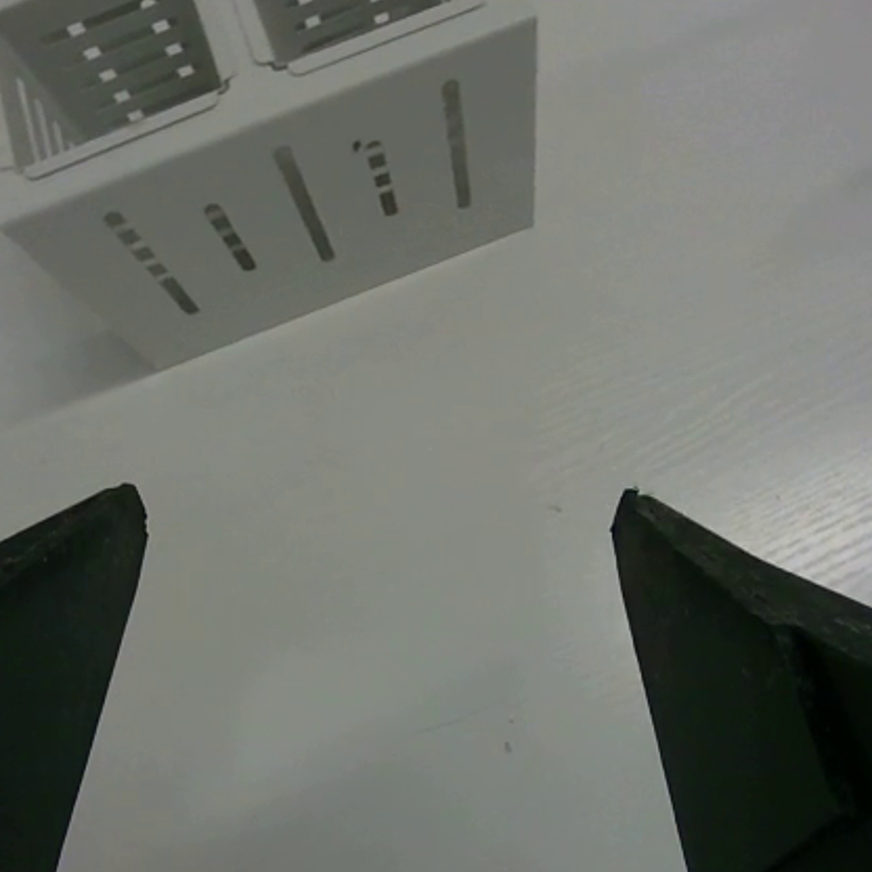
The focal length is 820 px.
What is the distance that the fingertips are from the box located at (x=302, y=193)? Use centimeters. 18.5 cm.
